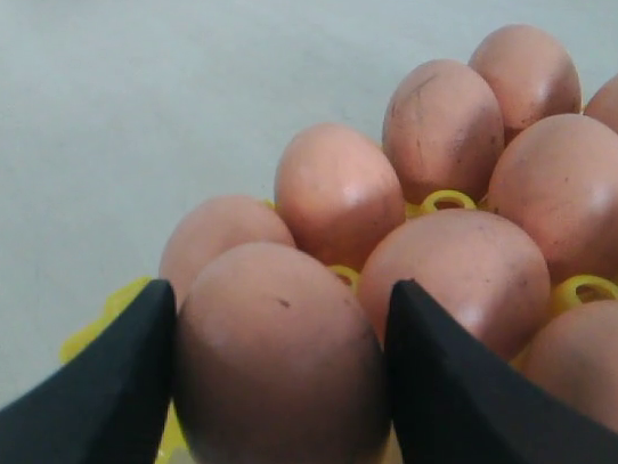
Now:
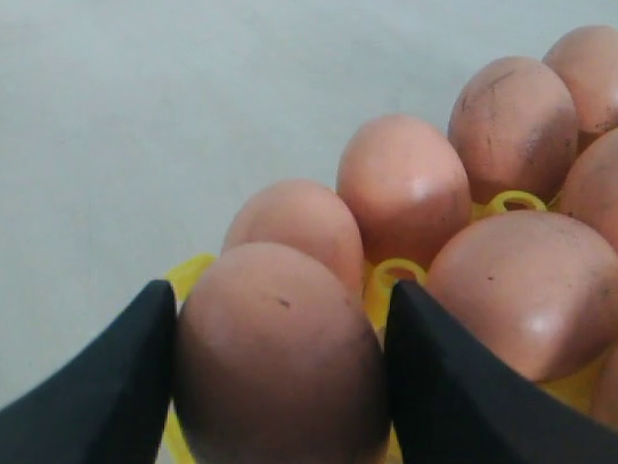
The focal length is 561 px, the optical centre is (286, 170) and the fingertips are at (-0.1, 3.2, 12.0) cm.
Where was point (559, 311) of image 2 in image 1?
[479, 306]
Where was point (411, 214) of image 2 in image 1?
[344, 221]
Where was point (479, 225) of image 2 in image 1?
[405, 227]
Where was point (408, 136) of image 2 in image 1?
[339, 144]
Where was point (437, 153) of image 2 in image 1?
[367, 159]
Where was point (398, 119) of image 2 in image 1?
[329, 127]
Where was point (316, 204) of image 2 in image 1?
[251, 217]
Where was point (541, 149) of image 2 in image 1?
[467, 148]
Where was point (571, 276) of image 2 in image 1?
[489, 271]
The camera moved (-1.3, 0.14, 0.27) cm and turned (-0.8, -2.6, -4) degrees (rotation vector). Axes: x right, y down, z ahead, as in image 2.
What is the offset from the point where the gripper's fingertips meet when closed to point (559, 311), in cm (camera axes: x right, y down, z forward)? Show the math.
Match in image 1: (479, 306)
Lens distortion: small
With the camera's turn undone = (479, 306) rotated by (0.8, 2.6, 4) degrees = (497, 314)
Parallax in x = 497 - 559 = -62 px
Pixels from centre = 497 - 286 = 211 px
Depth = (focal length · move right - pixels from centre · move ahead) / parallax = (561 · (-1.3) - 211 · 0.27) / (-62) = (-729.3 - 56.97) / (-62) = -786.27 / (-62) = 12.7 cm
Right of the camera = (x - centre x) · depth / focal length = (559 - 286) · 12.7 / 561 = 6.2 cm
Down from the camera = (y - centre y) · depth / focal length = (311 - 170) · 12.7 / 561 = 3.2 cm
From the fingertips = (right, down, depth) - fingertips = (6.2, 3.2, 12.7) - (-0.1, 3.2, 12.0) = (6.3, 0.0, 0.7) cm
Between the fingers? no
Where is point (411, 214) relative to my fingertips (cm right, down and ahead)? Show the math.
Match in image 1: (344, 221)
Lens distortion: small
With the camera's turn undone = (344, 221) rotated by (0.8, 2.6, 4) degrees = (366, 218)
Parallax in x = 366 - 411 = -45 px
Pixels from centre = 366 - 286 = 80 px
Depth = (focal length · move right - pixels from centre · move ahead) / parallax = (561 · (-1.3) - 80 · 0.27) / (-45) = (-729.3 - 21.6) / (-45) = -750.9 / (-45) = 16.7 cm
Right of the camera = (x - centre x) · depth / focal length = (411 - 286) · 16.7 / 561 = 3.7 cm
Down from the camera = (y - centre y) · depth / focal length = (214 - 170) · 16.7 / 561 = 1.3 cm
From the fingertips = (right, down, depth) - fingertips = (3.7, 1.3, 16.7) - (-0.1, 3.2, 12.0) = (3.8, -1.9, 4.7) cm
Between the fingers? no
